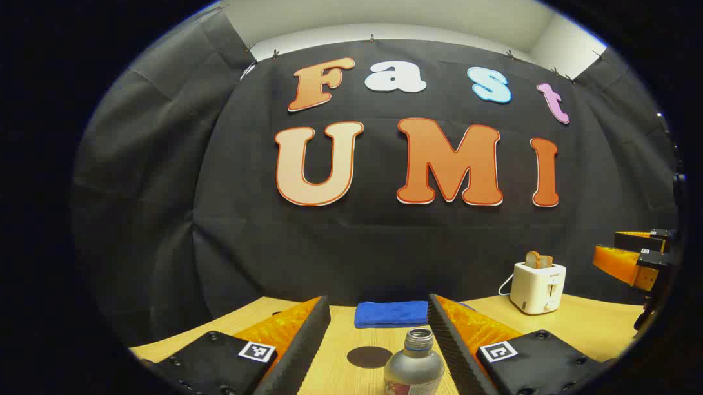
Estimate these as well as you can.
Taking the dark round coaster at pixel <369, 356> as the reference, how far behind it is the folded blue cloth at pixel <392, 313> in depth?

169 mm

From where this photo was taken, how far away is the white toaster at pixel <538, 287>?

343 mm

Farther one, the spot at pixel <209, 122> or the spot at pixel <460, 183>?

The spot at pixel <209, 122>

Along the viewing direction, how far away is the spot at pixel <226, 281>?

595 mm

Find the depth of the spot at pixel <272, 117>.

647 mm

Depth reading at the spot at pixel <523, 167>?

543 mm

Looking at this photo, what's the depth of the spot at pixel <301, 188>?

606 mm

